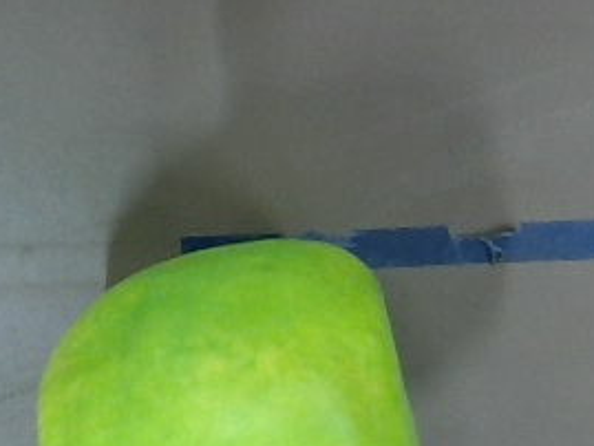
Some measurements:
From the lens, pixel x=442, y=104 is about 21.4 cm away.
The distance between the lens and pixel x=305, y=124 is 21.4 cm.
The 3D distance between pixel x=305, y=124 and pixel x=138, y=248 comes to 4.6 cm.
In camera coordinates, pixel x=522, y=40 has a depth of 21.0 cm.
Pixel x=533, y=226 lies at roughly 22.9 cm from the camera.
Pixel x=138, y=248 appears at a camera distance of 22.3 cm.
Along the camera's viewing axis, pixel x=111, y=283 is 22.6 cm out.
